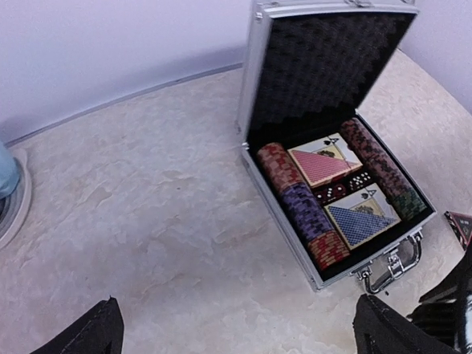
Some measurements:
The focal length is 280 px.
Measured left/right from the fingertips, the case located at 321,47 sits 9cm to the right.
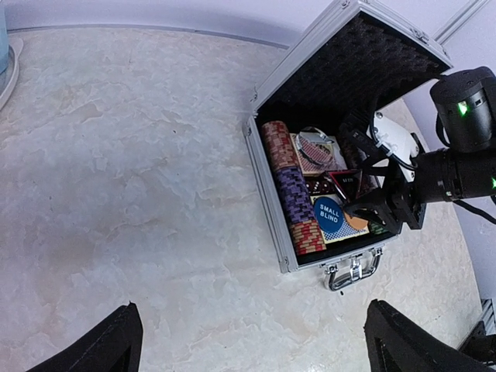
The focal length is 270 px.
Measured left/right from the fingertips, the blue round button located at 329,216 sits 10cm to the right.
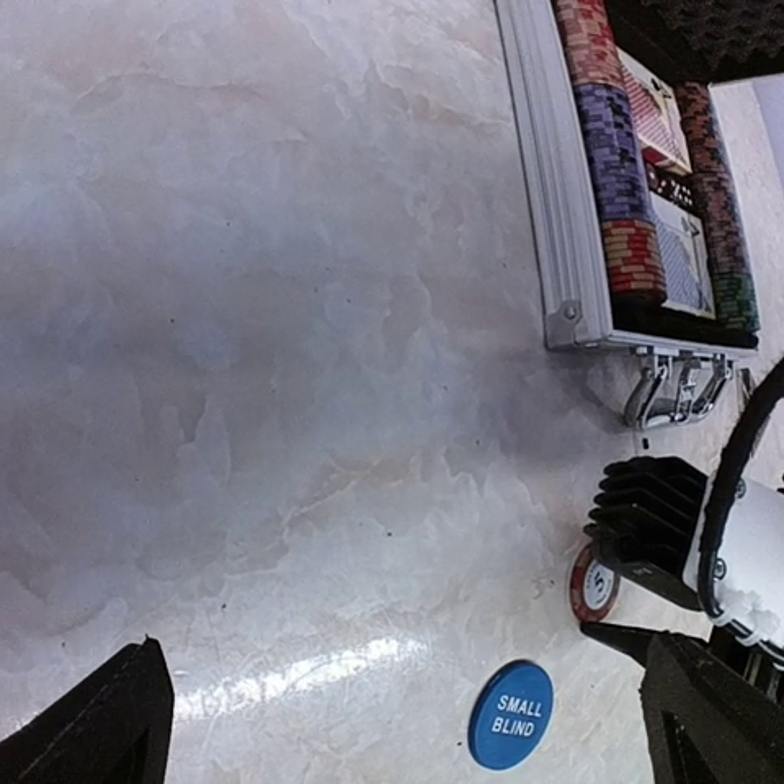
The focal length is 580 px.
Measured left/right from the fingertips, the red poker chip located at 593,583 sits 9cm to the right.
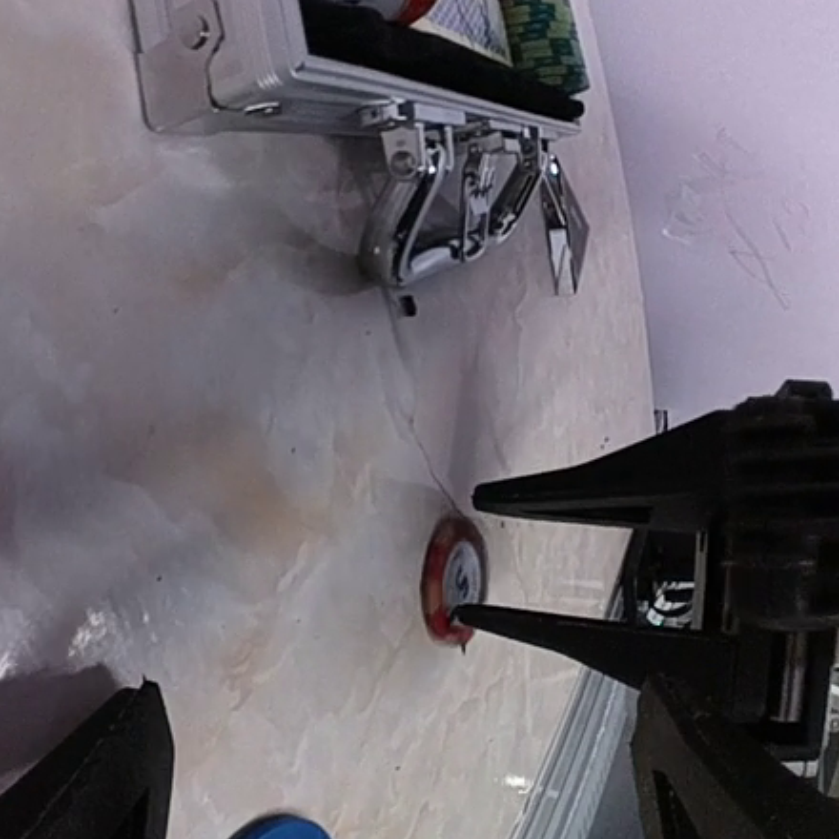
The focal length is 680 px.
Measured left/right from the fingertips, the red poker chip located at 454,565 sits 2cm to the right.
